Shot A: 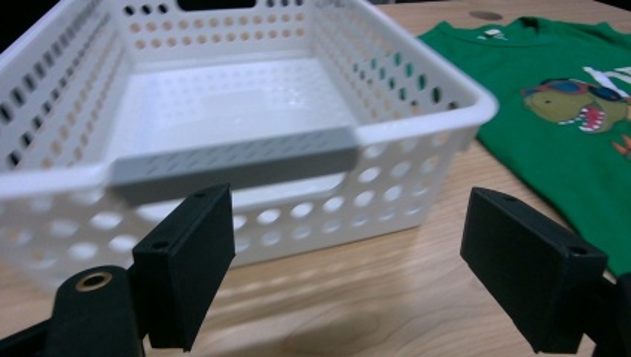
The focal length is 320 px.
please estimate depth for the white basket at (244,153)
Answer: 10.4 centimetres.
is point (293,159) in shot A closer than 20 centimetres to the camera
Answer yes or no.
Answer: Yes.
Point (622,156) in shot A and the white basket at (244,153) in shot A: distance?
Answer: 27.9 centimetres.
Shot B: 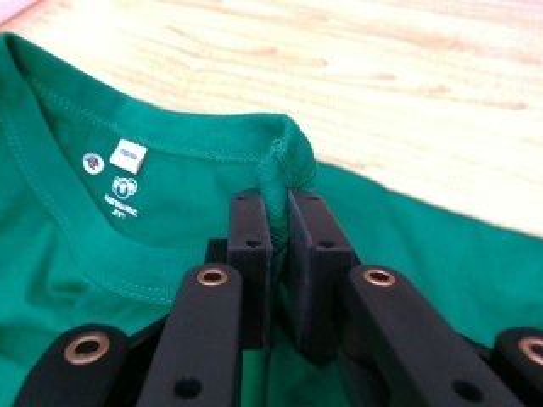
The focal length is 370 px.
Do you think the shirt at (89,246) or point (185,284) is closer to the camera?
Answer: Point (185,284).
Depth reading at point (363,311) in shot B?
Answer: 6.5 centimetres.
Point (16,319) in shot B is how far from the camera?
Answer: 14.0 centimetres.
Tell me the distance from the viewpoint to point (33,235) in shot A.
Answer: 11.5 centimetres.
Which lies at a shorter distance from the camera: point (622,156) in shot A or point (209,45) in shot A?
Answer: Point (622,156) in shot A.
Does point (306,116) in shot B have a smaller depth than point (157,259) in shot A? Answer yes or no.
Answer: No.
